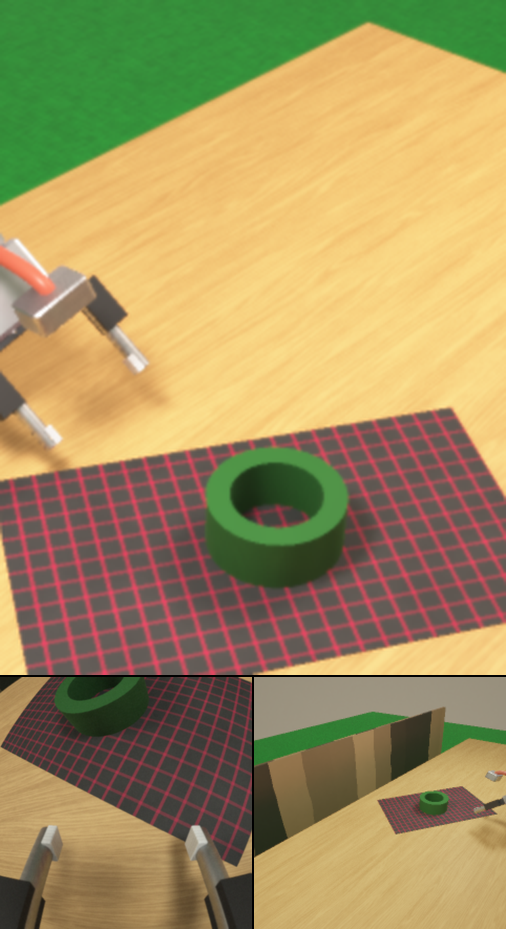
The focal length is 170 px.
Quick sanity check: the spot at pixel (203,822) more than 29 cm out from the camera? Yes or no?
No

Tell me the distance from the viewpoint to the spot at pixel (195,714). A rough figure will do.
17 cm

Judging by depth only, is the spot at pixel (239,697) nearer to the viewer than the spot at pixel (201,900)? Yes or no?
No

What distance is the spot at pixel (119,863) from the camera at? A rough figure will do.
16 cm

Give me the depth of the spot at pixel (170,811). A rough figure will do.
16 cm

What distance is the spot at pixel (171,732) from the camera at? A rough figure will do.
18 cm

